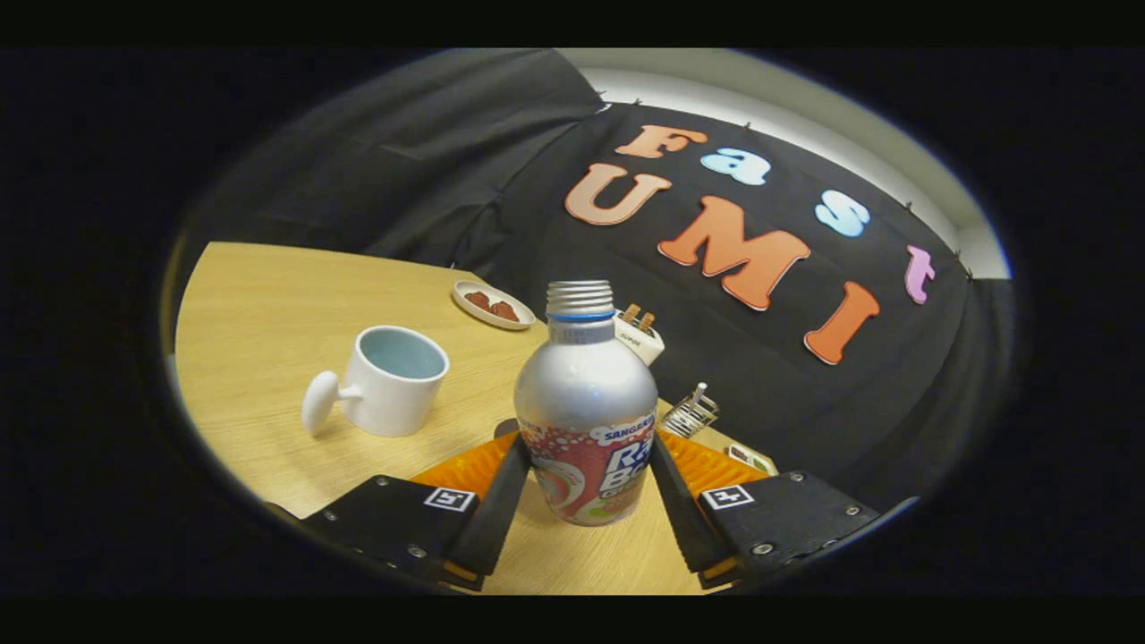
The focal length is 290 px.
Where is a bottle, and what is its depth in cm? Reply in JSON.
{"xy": [587, 402], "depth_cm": 10.3}
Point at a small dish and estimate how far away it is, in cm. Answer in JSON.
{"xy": [493, 304], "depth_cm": 69.1}
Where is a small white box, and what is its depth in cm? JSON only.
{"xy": [640, 336], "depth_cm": 49.5}
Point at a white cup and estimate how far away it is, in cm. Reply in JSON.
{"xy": [386, 379], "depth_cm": 18.5}
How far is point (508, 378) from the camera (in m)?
0.460
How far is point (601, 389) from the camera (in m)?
0.105
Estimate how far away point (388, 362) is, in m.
0.240
